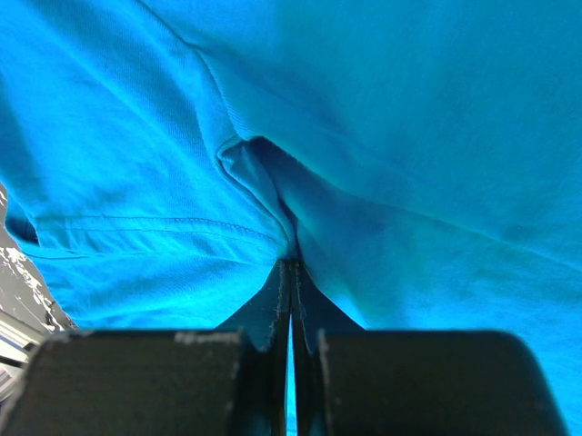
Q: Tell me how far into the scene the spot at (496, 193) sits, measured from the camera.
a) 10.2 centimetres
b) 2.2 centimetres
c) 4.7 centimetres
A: a
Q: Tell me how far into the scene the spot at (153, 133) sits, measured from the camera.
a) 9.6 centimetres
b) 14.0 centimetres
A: b
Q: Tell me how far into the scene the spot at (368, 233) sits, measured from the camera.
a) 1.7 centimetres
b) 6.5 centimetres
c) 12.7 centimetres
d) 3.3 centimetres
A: c
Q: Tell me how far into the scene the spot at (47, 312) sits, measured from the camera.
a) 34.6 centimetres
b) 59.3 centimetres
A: a
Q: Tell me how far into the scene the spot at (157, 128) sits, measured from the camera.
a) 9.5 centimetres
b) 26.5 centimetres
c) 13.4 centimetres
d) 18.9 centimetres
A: c
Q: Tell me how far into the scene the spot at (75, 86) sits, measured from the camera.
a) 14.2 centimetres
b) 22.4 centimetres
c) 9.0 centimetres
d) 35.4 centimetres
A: a
